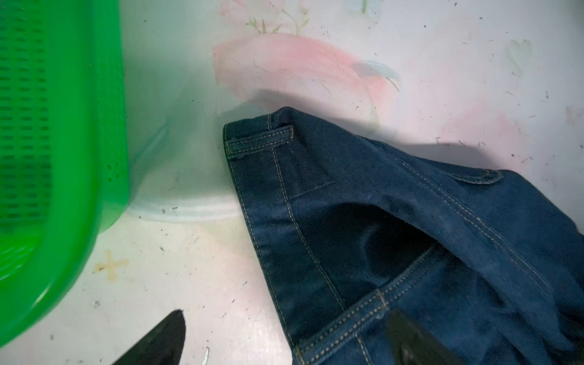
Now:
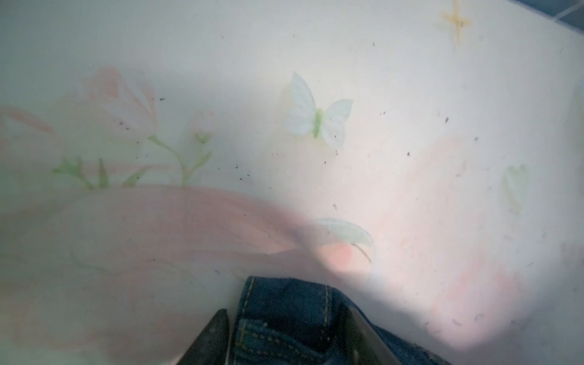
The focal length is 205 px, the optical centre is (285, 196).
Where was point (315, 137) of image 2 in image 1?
[363, 13]
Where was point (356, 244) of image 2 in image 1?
[389, 78]
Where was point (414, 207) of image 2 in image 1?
[428, 61]
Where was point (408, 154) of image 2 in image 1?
[425, 26]
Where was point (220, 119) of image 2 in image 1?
[312, 1]
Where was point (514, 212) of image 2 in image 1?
[516, 74]
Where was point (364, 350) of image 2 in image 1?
on the gripper
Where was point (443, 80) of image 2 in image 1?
out of view
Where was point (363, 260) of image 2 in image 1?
[393, 89]
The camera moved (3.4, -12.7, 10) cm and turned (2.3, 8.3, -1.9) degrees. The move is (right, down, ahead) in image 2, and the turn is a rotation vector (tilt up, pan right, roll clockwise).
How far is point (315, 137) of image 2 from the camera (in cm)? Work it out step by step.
Same point in image 1: (363, 13)
Lens distortion: small, but non-square pixels can throw off triangulation
Depth ≈ 11.5 cm
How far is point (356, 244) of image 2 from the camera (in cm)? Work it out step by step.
Same point in image 1: (389, 78)
Lens distortion: small, but non-square pixels can throw off triangulation
Depth ≈ 12.4 cm
